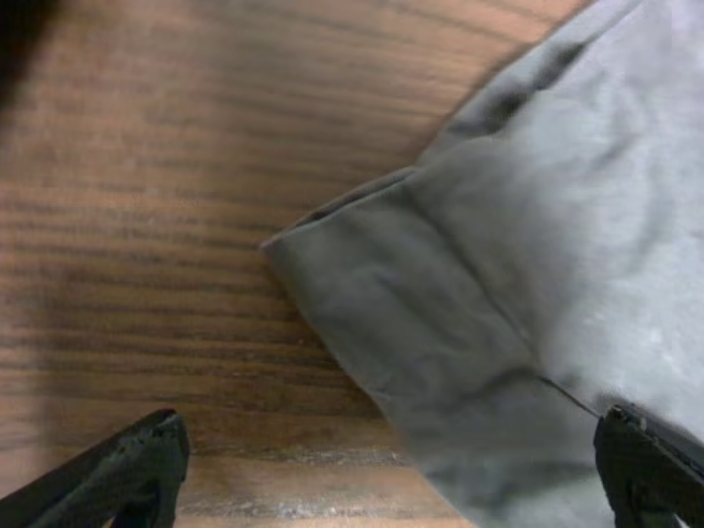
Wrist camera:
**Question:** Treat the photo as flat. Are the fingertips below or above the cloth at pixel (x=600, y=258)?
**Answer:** Below.

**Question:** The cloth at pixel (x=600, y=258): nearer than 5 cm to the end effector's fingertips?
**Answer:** No.

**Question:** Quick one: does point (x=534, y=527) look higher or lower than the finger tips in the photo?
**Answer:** Lower.

